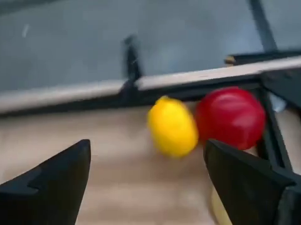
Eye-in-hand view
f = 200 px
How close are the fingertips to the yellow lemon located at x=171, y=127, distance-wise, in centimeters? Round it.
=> 11 cm
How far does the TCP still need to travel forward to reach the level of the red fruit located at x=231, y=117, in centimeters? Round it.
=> 9 cm
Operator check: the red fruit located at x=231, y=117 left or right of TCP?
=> Right
